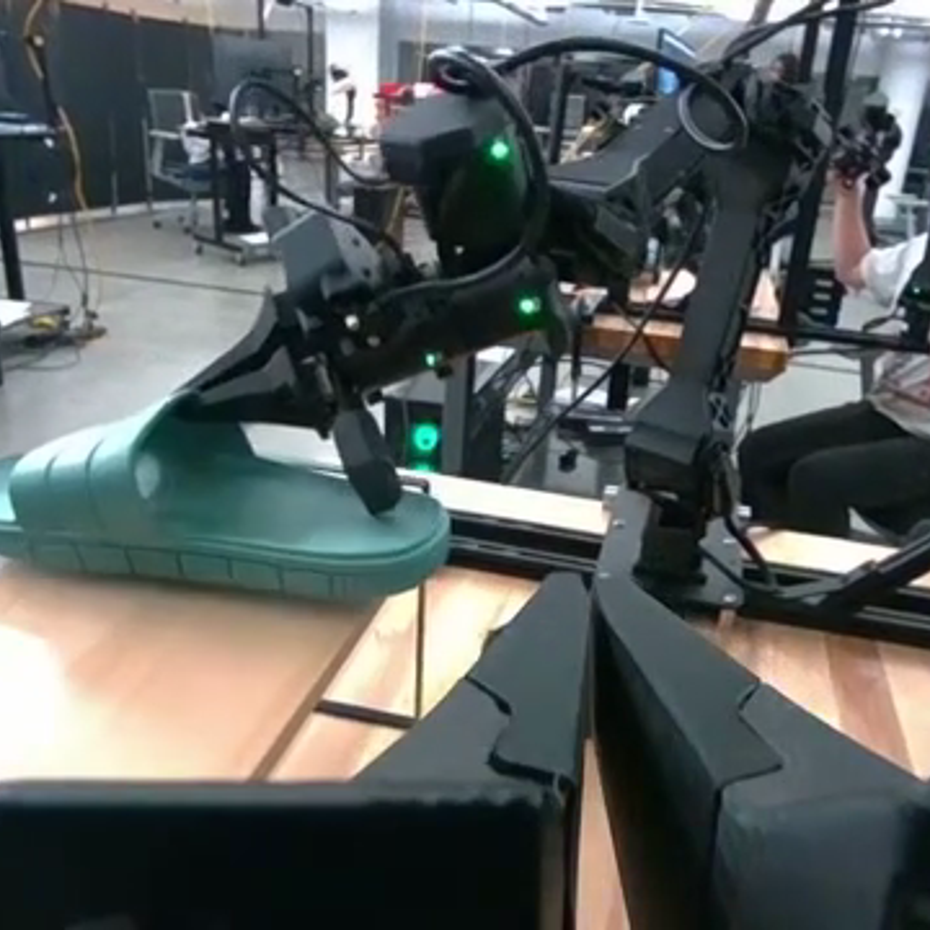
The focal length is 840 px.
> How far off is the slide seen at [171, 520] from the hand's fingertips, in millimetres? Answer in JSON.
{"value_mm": 367}
